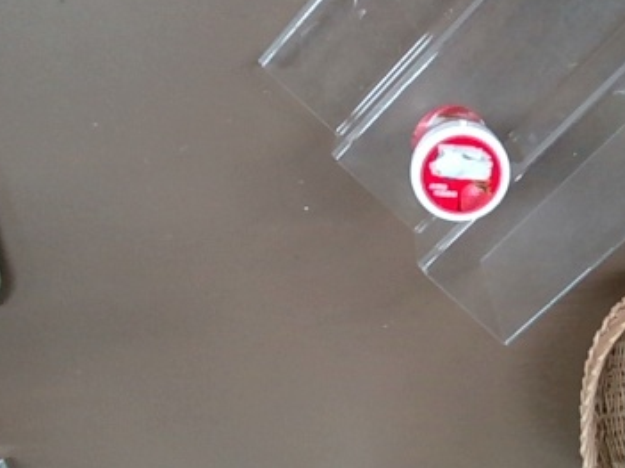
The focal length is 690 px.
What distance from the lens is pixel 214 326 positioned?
616 millimetres

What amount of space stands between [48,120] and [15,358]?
22.1 cm

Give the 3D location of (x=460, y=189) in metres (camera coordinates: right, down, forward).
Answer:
(0.082, -0.025, 0.372)

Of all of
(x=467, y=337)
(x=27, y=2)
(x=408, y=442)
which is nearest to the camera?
(x=27, y=2)

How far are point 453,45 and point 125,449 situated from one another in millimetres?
470

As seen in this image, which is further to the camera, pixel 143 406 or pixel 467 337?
pixel 143 406

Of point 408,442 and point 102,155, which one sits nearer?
point 102,155

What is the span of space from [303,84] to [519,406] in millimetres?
342

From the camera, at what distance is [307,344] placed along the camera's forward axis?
2.004ft

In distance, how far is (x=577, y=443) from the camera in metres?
0.61

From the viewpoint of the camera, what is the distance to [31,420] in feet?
2.20

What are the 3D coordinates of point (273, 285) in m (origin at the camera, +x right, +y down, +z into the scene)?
(-0.031, 0.044, 0.596)

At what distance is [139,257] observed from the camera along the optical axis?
23.73 inches

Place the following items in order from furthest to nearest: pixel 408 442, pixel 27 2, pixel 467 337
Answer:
1. pixel 408 442
2. pixel 467 337
3. pixel 27 2

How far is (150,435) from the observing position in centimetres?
66.1

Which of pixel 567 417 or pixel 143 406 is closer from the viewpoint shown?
pixel 567 417

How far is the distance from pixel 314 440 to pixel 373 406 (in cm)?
6.6

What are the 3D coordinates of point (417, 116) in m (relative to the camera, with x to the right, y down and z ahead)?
(0.070, -0.078, 0.451)

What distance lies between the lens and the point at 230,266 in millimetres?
595

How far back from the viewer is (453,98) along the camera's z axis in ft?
1.71

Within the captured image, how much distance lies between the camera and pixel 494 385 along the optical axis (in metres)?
0.60

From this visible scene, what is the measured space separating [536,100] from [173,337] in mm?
368

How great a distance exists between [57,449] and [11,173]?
26.4 cm
